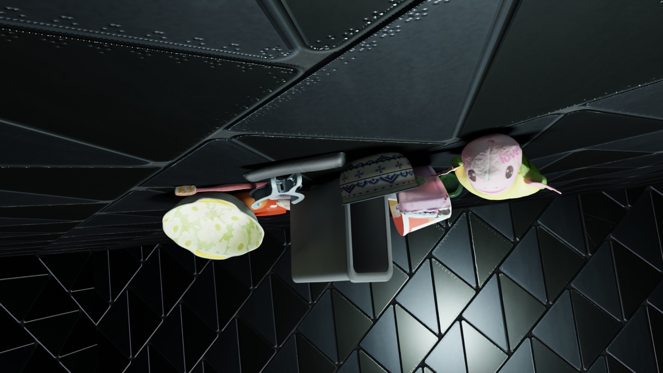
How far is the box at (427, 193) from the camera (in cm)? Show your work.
Edges: (396, 194), (448, 194)
Actual size: about 8.7 cm
Size in the image = 448 - 396 = 52 px
Focal length: about 480 px
Depth = focal length * actual size / size in the image = 480 * 8.7 / 52 = 80.3 cm
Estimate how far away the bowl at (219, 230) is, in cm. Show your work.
Edges: (162, 229), (263, 229)
Actual size: about 19.5 cm
Size in the image = 263 - 162 = 101 px
Depth = focal length * actual size / size in the image = 480 * 19.5 / 101 = 92.7 cm
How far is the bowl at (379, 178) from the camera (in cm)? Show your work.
Edges: (339, 185), (412, 166)
Actual size: about 10.9 cm
Size in the image = sqrt((412 - 339)^2 + (185 - 166)^2) = 75 px
Depth = focal length * actual size / size in the image = 480 * 10.9 / 75 = 69.8 cm
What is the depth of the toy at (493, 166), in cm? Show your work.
Edges: (438, 174), (561, 193)
Actual size: about 18.6 cm
Size in the image = sqrt((561 - 438)^2 + (193 - 174)^2) = 124 px
Depth = focal length * actual size / size in the image = 480 * 18.6 / 124 = 72.0 cm
